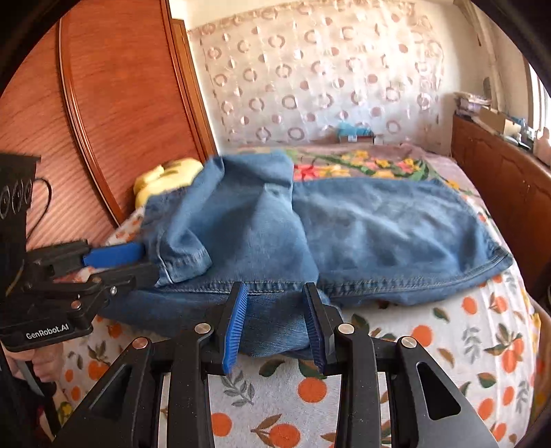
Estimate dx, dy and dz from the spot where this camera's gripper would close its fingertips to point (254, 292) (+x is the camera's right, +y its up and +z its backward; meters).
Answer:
(-0.013, 0.001, -0.002)

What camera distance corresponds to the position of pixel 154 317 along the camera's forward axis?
0.434 ft

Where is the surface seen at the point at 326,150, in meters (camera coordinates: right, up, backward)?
(0.302, 0.487, -1.130)

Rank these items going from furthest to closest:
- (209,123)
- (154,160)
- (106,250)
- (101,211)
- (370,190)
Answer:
(209,123) → (154,160) → (101,211) → (370,190) → (106,250)

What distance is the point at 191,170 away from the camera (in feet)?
2.73

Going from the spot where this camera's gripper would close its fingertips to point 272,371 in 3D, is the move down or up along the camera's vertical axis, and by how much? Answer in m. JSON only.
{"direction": "down", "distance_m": 0.059}

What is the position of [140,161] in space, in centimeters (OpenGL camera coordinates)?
(-59.7, 33.2, -78.2)

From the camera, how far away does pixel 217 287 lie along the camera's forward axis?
13.8 centimetres

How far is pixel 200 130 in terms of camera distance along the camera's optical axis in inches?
44.77

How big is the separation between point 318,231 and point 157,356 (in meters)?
0.17

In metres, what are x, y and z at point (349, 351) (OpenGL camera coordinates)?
(0.028, -0.042, -0.067)

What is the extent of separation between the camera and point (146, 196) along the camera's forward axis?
663 mm

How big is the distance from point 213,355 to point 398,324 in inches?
5.47

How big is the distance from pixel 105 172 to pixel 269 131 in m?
1.57

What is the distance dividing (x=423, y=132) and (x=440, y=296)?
192.5 cm

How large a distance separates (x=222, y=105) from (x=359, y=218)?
83.15 inches

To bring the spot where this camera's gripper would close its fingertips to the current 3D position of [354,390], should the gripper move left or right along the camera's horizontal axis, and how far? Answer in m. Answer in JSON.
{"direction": "right", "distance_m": 0.023}

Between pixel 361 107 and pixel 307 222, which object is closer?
pixel 307 222

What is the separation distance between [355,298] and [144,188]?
0.78 metres

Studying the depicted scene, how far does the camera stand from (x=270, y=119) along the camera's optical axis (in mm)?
1775

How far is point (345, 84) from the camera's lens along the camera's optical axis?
1383mm

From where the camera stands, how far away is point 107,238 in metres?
0.68

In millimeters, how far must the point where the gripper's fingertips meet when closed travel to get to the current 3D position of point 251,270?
24

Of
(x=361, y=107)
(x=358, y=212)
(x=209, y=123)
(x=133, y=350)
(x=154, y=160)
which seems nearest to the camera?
(x=133, y=350)

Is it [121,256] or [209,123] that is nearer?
[121,256]

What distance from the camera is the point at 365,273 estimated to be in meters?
0.14
